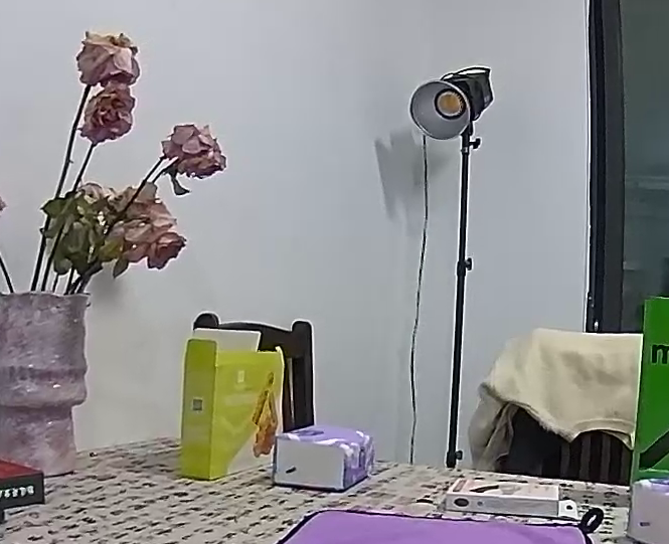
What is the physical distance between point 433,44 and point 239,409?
6.402ft

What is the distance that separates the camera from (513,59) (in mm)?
2498

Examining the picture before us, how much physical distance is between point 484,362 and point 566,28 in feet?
3.97

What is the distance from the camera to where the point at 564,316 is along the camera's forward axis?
7.583ft

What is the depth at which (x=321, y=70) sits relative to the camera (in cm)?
192.6

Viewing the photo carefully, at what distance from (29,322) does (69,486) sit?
8.53 inches

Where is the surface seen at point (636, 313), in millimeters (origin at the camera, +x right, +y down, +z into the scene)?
(1002, 111, 2355)

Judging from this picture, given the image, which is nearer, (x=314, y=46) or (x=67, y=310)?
(x=67, y=310)

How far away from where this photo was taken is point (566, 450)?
1711mm

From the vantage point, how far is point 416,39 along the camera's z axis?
8.426ft

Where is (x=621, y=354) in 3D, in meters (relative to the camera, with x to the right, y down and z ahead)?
(0.693, 0.183, 1.715)

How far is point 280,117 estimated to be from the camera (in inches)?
68.80

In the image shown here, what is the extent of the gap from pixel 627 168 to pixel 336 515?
2.04 metres

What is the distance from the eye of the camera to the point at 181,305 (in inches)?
55.11

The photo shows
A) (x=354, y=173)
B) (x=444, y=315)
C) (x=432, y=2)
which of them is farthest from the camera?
(x=432, y=2)

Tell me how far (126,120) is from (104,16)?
0.43m

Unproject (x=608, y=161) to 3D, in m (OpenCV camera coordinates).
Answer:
(0.911, -0.402, 2.406)

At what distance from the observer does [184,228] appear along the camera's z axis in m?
1.41

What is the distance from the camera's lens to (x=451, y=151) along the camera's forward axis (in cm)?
235.9

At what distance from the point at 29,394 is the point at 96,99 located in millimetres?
378

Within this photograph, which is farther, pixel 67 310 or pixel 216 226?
pixel 216 226

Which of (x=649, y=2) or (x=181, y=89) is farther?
(x=649, y=2)

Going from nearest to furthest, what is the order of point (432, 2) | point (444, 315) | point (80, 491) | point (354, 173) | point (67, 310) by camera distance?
point (80, 491)
point (67, 310)
point (354, 173)
point (444, 315)
point (432, 2)
